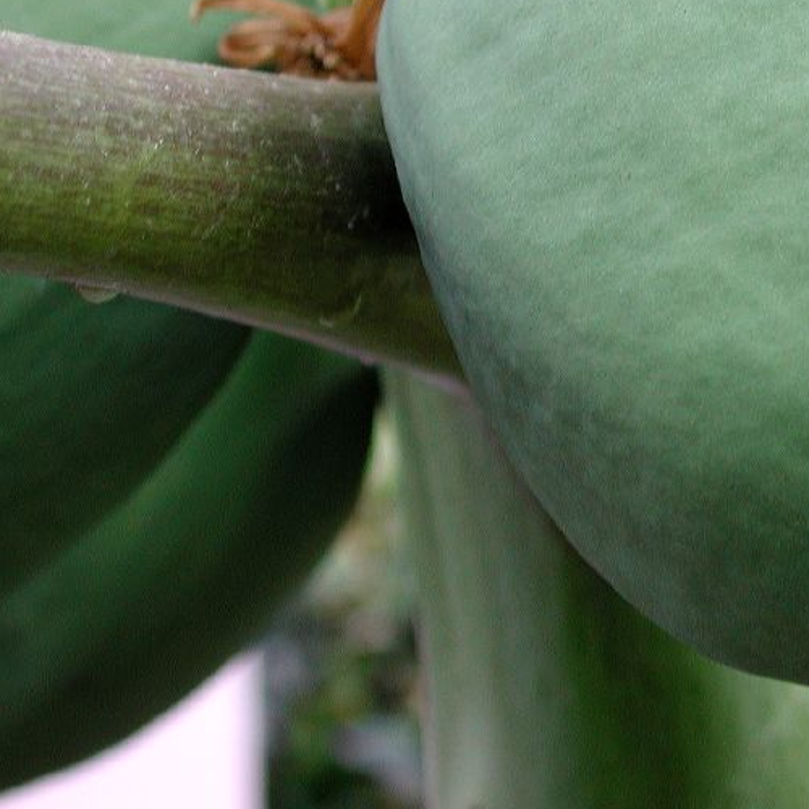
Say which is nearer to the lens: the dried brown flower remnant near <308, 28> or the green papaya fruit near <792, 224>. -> green papaya fruit
